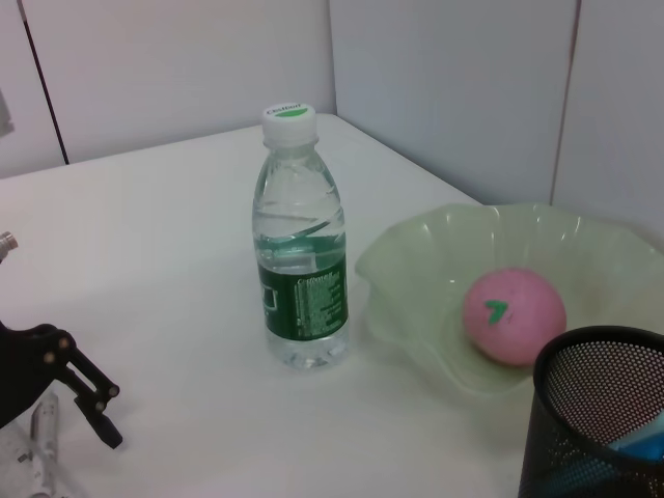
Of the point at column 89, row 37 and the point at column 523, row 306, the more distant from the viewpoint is the point at column 89, row 37.
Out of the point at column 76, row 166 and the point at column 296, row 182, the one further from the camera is the point at column 76, row 166.
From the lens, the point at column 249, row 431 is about 39.7 centimeters away.
